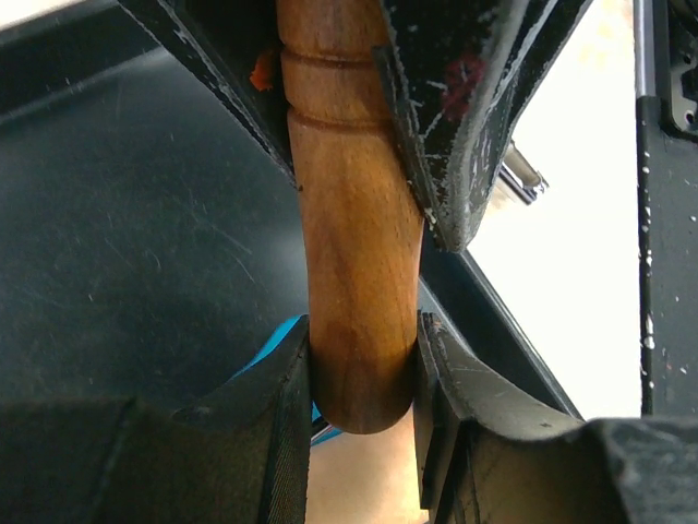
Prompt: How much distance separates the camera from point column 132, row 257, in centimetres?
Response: 18.9 cm from the camera.

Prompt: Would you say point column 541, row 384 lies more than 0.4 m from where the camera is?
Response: no

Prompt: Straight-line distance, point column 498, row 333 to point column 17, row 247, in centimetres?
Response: It's about 19.6 cm.

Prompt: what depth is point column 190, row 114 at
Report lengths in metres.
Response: 0.205 m or so.

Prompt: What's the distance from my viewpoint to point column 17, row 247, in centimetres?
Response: About 17.9 cm.

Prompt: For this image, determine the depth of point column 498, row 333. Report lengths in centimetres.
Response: 20.8 cm from the camera.

